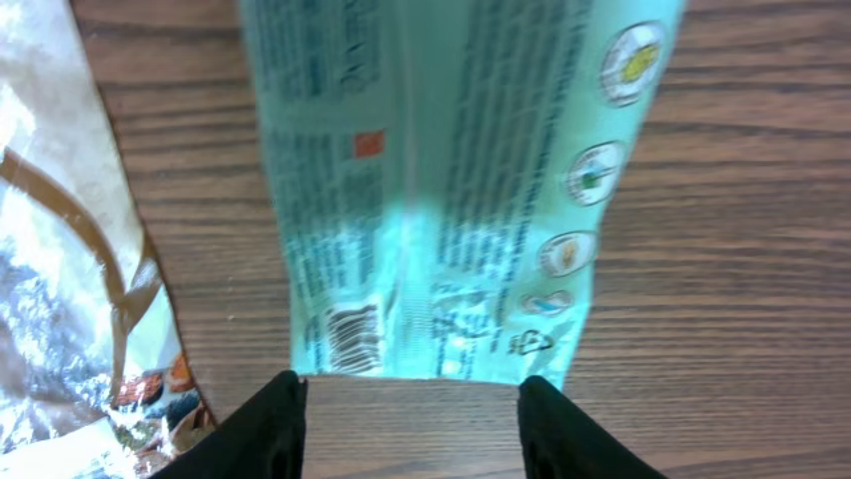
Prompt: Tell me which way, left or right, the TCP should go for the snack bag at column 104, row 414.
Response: Left, that's it.

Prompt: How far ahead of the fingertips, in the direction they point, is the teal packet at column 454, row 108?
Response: About 0.028 metres.

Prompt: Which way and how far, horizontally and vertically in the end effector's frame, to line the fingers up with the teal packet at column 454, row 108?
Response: You'd move 0.007 metres right and 0.057 metres up.

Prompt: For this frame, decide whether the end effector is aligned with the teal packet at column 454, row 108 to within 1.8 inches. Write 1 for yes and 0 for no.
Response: 0

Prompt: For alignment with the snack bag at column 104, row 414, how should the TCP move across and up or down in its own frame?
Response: Move 0.097 metres left and 0.032 metres down.

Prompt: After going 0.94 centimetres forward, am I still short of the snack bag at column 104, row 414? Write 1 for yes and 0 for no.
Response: 1

